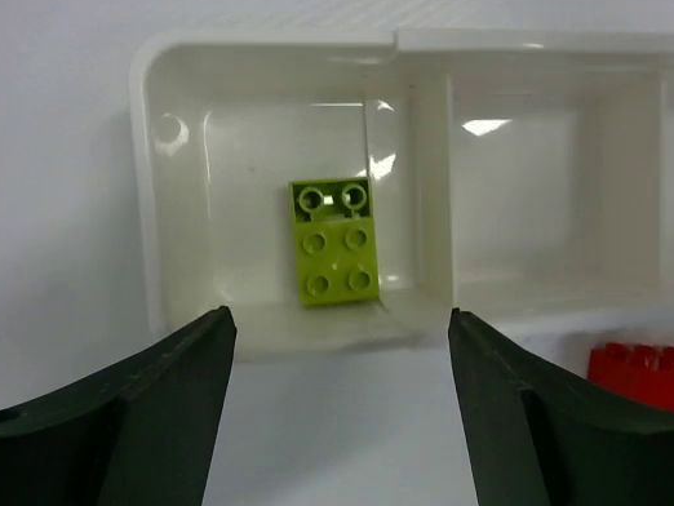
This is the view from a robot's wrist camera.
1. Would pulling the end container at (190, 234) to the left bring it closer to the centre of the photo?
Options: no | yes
no
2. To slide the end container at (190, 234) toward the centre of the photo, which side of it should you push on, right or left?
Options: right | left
left
